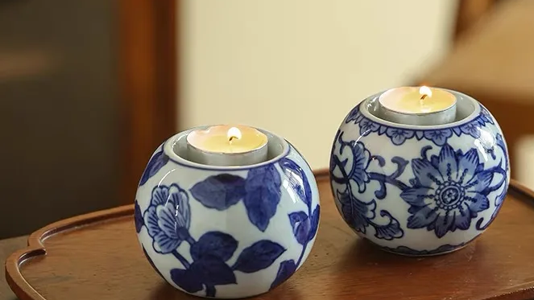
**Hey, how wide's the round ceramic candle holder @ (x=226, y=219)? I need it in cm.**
Looks like 8.4 centimetres.

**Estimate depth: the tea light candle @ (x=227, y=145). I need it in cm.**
I'd estimate 86.7 centimetres.

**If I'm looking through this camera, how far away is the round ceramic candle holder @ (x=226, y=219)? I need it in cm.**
About 83.2 centimetres from the camera.

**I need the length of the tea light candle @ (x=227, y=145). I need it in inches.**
I'd put the tea light candle @ (x=227, y=145) at 1.5 inches.

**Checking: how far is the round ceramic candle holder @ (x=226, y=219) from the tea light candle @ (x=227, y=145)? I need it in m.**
I get 0.048 metres.

